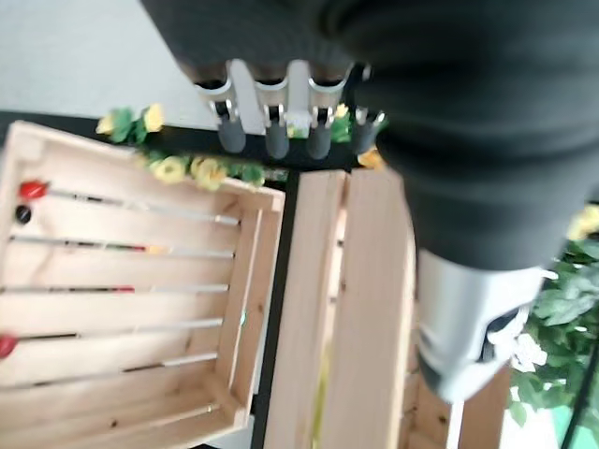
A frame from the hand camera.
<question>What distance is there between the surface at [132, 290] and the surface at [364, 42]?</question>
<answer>21 in</answer>
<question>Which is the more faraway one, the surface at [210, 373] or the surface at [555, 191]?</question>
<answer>The surface at [210, 373]</answer>
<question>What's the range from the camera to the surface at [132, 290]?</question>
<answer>19 in</answer>
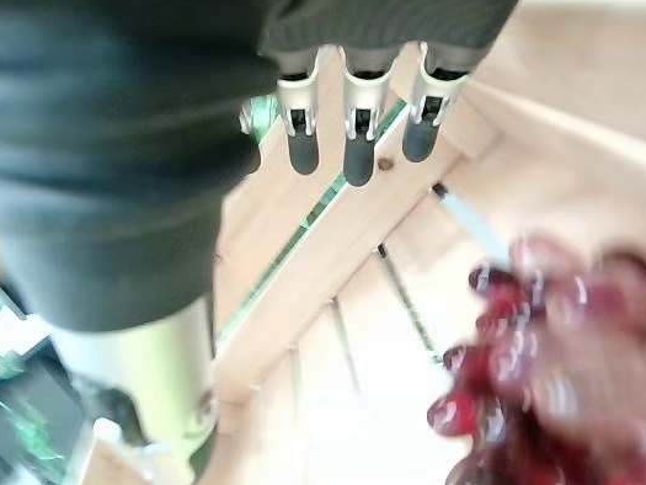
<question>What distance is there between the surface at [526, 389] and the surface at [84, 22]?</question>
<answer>5 in</answer>
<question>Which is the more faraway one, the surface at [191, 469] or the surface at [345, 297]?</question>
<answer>The surface at [345, 297]</answer>
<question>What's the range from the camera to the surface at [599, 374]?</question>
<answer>4 in</answer>
